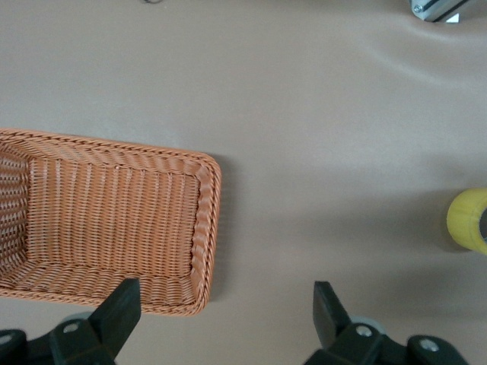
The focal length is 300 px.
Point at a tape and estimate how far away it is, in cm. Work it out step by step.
Position in the image: (468, 220)
Edge pixels: (466, 190), (466, 248)
Apparent size = 248 - 190 = 58 px
Physical size: about 9.7 cm
Depth = focal length * physical size / apparent size = 300 * 9.7 / 58 = 50.2 cm
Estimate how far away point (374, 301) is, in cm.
51.5
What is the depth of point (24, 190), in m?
0.469
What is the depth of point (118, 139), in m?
0.480
